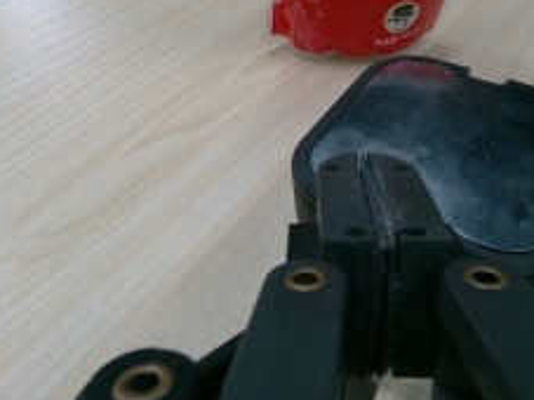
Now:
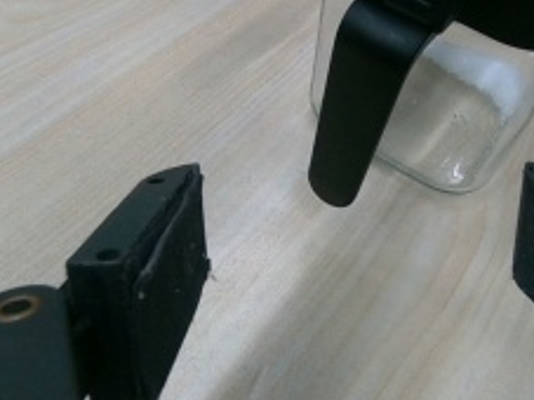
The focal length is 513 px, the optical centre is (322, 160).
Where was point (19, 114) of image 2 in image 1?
[30, 374]
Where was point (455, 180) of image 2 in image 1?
hidden
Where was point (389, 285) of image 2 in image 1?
out of view
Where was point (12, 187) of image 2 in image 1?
out of view
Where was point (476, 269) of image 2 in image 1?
out of view
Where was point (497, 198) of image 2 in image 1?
out of view
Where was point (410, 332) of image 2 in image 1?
out of view
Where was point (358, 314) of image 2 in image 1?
out of view
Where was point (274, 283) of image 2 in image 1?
out of view
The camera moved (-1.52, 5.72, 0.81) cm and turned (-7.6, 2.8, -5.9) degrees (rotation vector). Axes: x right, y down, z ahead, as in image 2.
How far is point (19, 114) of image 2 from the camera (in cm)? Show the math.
Match in image 1: (30, 374)
Lens distortion: small
Corrected for the turn = (30, 374) rotated by (7.6, -2.8, 5.9) degrees = (-8, 272)
Parallax in y = 272 - 114 = 158 px
Pixels from centre = 272 - 160 = 112 px
Depth = (focal length * move down - pixels from centre * move ahead) / parallax = (513 * 5.72 - 112 * 0.81) / 158 = (2934.36 - 90.72) / 158 = 2843.64 / 158 = 18.0 cm
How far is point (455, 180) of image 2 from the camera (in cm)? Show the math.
Match in image 1: hidden, so can't triangulate
Depth ≈ 17.4 cm
